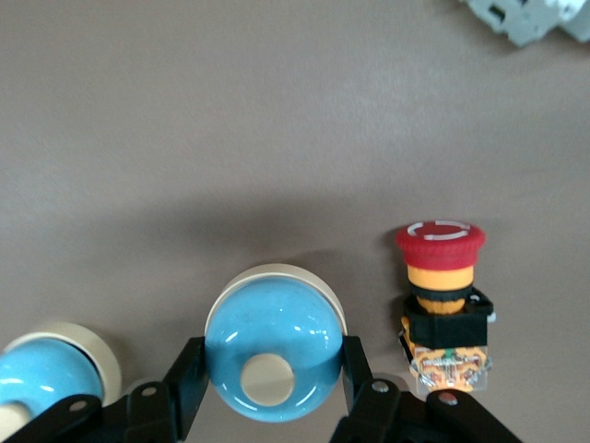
Depth to the red emergency-stop button at pixel column 443, row 295, please.
(A) 94 mm
(B) 56 mm
(C) 157 mm
(D) 264 mm
(C) 157 mm
Depth to the blue bell at pixel column 272, row 354, please.
(A) 60 mm
(B) 128 mm
(B) 128 mm
Depth to the point at column 37, row 61, please.
(A) 119 mm
(B) 266 mm
(C) 178 mm
(C) 178 mm
Depth to the point at column 55, row 46, please.
(A) 176 mm
(B) 746 mm
(C) 363 mm
(D) 1536 mm
(A) 176 mm
Depth to the point at column 248, row 360, please.
(A) 130 mm
(B) 276 mm
(C) 189 mm
(A) 130 mm
Depth to the point at column 145, row 286, please.
(A) 347 mm
(B) 194 mm
(B) 194 mm
Estimate how far from the lens the point at column 136, row 24 is.
(A) 172 mm
(B) 95 mm
(A) 172 mm
